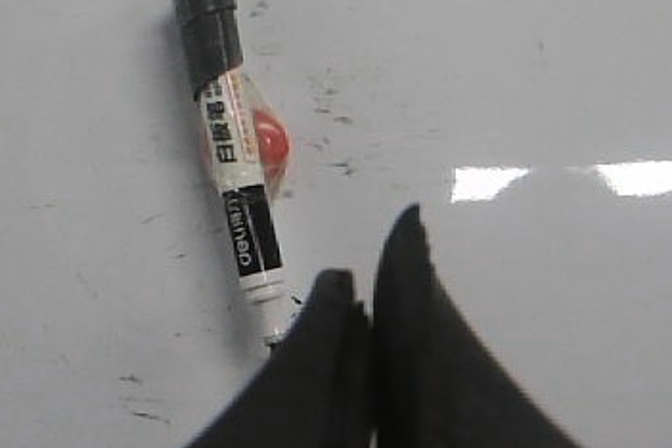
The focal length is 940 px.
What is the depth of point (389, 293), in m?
0.12
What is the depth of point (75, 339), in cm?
32.5
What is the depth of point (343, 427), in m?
0.09
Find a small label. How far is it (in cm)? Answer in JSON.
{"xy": [249, 219], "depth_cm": 30.4}
